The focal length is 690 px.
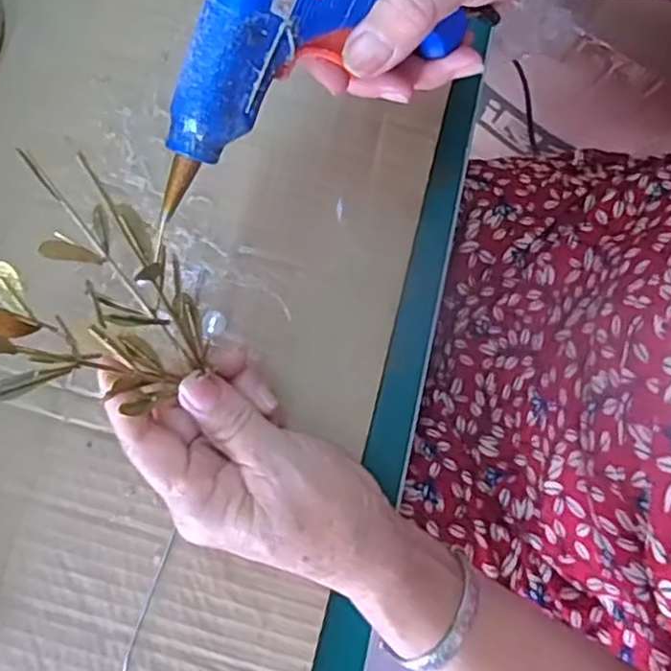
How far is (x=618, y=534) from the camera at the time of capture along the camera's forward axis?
0.383m

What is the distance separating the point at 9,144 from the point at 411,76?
8.88 inches

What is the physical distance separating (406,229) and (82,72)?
19.8 centimetres

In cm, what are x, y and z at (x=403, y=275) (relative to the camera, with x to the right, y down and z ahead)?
(3.5, -3.3, 36.0)

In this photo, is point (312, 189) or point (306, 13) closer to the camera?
point (306, 13)

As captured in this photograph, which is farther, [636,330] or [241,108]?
[636,330]

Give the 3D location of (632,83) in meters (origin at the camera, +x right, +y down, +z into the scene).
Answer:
(0.283, -0.242, 0.640)

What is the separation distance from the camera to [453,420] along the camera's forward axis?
1.617 feet

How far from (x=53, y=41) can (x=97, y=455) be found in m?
0.224

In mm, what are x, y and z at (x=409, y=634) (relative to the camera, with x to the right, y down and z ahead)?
(30, 119, 314)

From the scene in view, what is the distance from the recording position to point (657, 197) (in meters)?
0.418

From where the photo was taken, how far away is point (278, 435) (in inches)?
11.63

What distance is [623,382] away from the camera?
0.367 m

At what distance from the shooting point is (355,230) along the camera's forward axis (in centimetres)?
36.0

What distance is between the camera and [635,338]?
1.198 feet

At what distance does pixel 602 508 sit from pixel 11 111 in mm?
379

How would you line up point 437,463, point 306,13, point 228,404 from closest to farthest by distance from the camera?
point 306,13 → point 228,404 → point 437,463

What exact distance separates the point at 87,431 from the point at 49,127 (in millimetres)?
161

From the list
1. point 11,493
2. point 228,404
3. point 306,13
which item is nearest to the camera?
point 306,13

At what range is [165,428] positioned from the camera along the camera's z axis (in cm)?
29.7

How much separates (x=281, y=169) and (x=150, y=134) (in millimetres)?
73

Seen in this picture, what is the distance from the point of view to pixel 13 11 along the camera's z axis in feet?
1.175

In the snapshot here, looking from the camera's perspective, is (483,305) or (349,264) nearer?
(349,264)
